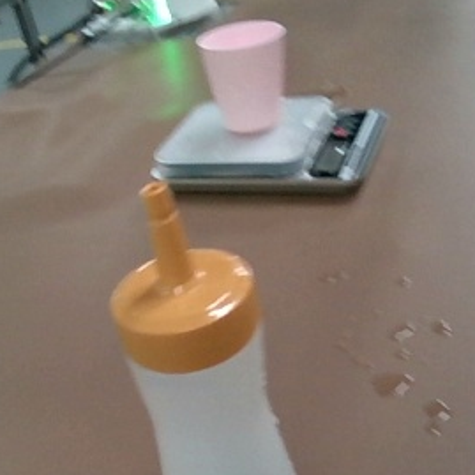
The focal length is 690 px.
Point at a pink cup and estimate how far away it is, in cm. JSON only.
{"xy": [242, 52], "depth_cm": 58.3}
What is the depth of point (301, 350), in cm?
45.3
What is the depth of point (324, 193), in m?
0.602
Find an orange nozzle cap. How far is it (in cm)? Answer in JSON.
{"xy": [186, 308], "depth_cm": 23.8}
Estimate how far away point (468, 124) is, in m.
0.658
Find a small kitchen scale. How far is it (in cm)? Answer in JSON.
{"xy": [320, 149], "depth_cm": 62.9}
